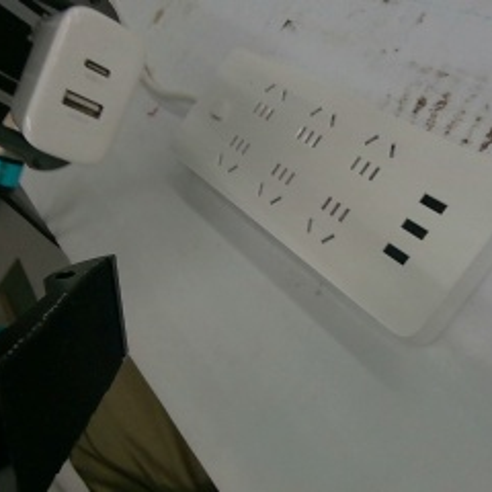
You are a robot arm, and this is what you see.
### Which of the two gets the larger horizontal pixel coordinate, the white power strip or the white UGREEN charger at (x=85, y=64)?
the white power strip

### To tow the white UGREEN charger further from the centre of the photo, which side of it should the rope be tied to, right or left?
left

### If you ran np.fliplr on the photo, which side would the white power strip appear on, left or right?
left

